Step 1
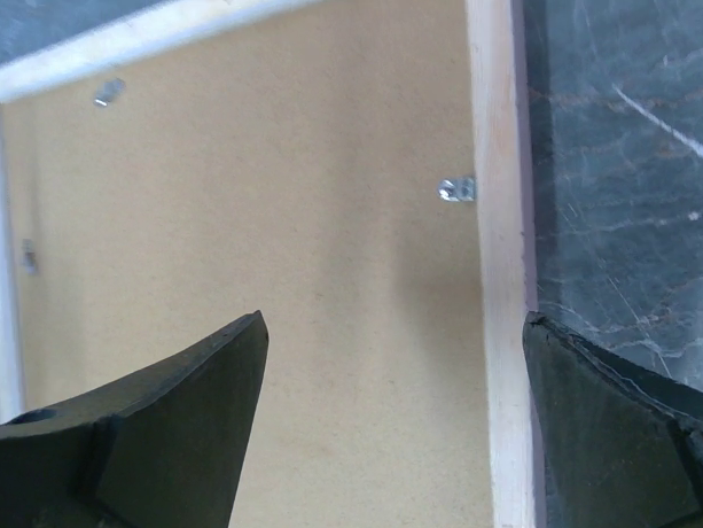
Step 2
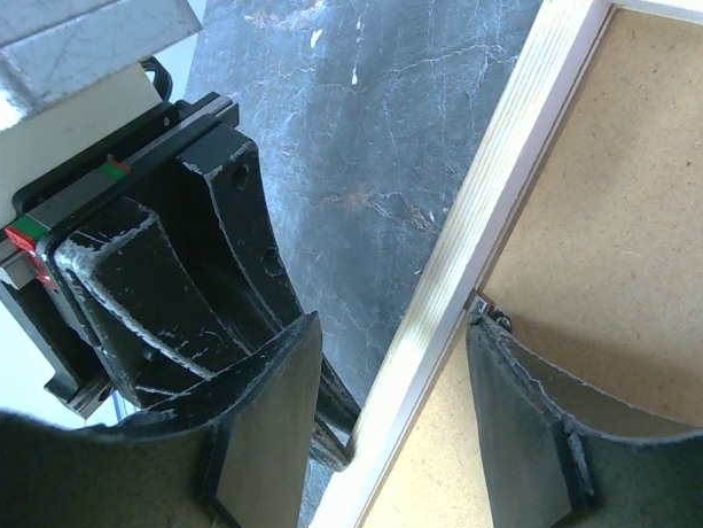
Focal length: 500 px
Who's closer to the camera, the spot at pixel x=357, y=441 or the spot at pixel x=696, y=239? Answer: spot at pixel x=696, y=239
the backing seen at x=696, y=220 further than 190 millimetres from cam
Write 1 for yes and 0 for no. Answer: 0
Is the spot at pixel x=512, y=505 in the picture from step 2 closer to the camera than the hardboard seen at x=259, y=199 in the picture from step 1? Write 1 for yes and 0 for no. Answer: 1
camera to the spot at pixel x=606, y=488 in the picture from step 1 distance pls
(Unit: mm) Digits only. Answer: 88
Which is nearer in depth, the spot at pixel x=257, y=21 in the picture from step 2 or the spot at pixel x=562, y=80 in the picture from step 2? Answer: spot at pixel x=562, y=80 in the picture from step 2
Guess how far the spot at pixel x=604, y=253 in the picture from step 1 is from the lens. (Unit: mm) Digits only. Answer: 163
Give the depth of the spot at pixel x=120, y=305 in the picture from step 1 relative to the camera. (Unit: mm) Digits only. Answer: 295
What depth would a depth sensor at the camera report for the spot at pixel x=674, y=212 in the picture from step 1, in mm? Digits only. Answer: 151
